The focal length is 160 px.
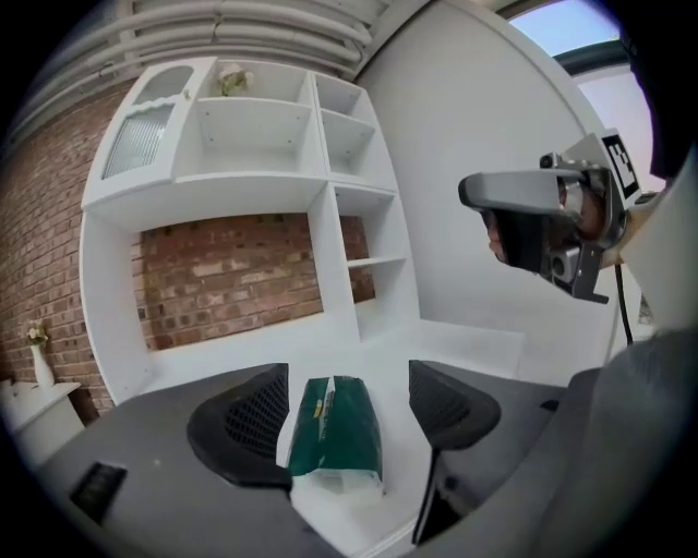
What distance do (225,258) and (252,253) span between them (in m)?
0.110

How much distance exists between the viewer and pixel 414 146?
75.6 centimetres

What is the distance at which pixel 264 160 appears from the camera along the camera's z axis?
1.841ft

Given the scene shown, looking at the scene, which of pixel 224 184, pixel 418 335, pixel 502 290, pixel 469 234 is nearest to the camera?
pixel 224 184

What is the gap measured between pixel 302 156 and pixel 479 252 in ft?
2.783

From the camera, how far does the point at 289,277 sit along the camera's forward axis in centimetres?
68.1

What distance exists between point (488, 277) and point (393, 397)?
0.676 meters

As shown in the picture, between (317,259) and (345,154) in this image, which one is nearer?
(317,259)

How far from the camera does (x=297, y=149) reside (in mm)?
585

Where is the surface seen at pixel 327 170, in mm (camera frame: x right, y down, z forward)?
(-67, -328, 443)

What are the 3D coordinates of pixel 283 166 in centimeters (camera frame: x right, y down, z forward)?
(-29.0, -48.8, 60.2)

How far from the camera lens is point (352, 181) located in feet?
1.595

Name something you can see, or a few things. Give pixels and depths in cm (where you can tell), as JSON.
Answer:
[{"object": "brick back wall", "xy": [229, 273], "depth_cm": 55.7}, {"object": "pack", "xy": [336, 431]}]

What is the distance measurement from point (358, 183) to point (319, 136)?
0.208m

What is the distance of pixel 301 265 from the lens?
711 mm

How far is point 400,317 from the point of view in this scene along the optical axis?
2.169 ft

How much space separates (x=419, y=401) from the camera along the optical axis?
0.071 m

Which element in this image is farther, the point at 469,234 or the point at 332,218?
the point at 469,234
